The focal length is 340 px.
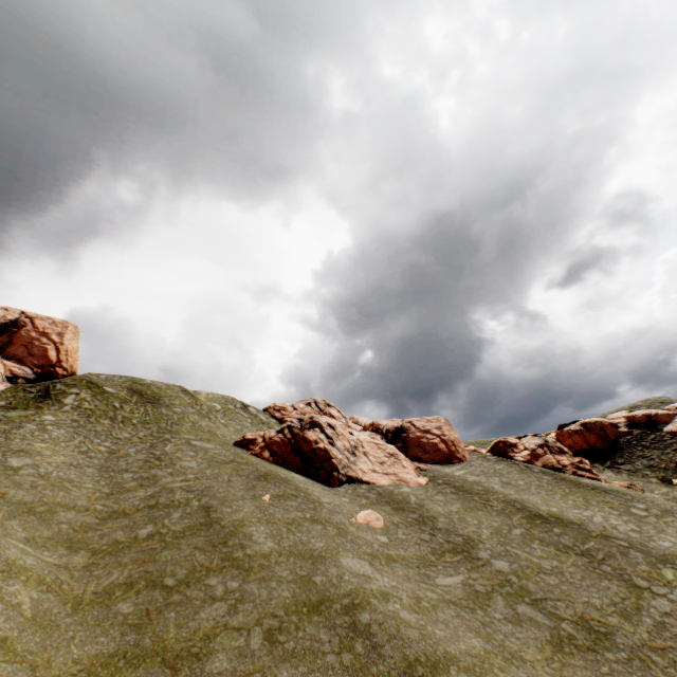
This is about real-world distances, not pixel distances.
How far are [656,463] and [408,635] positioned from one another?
151ft

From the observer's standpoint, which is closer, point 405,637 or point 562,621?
point 405,637

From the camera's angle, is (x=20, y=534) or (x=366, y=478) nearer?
(x=20, y=534)

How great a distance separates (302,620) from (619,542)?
20.2 meters

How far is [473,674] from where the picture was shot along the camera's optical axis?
37.2ft

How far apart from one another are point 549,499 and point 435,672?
2072 cm

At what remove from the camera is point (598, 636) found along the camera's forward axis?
46.7 feet

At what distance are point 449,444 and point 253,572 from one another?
91.2 feet

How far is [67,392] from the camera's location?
34.2 m

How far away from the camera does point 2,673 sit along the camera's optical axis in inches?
352

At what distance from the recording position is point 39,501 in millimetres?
17844

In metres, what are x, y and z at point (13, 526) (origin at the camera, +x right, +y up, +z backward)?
(-14.83, -8.56, -15.44)

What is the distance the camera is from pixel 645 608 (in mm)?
15641

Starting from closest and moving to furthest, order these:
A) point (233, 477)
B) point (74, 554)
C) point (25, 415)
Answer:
point (74, 554), point (233, 477), point (25, 415)

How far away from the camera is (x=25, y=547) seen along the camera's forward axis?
46.3 ft

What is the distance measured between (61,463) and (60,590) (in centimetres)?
1331

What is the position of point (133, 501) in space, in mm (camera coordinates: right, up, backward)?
(-12179, -9724, -20141)

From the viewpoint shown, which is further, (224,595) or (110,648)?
(224,595)

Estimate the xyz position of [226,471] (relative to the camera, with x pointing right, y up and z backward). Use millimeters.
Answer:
(-8541, -10160, -25906)

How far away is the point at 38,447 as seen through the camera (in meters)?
24.1

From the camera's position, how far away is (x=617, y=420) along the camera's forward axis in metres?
49.9

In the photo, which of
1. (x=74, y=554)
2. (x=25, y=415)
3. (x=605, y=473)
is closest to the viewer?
(x=74, y=554)

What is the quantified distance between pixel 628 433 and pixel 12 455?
66.8m
